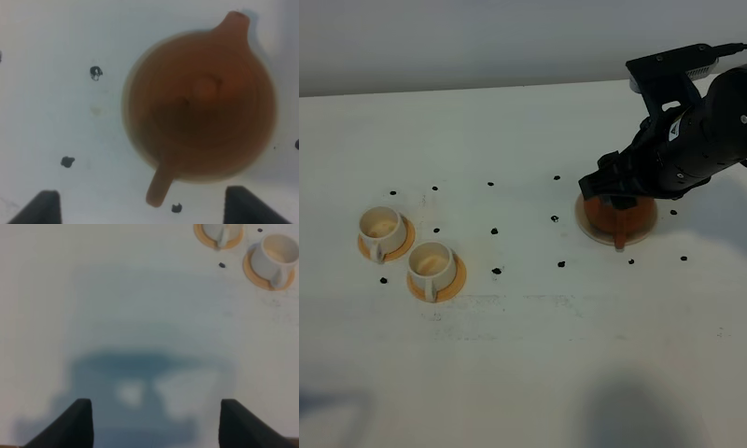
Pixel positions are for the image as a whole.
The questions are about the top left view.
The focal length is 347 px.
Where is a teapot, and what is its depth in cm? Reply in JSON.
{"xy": [202, 105], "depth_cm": 18.8}
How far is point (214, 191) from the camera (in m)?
0.25
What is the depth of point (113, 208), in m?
0.26
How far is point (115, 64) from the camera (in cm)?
26.9
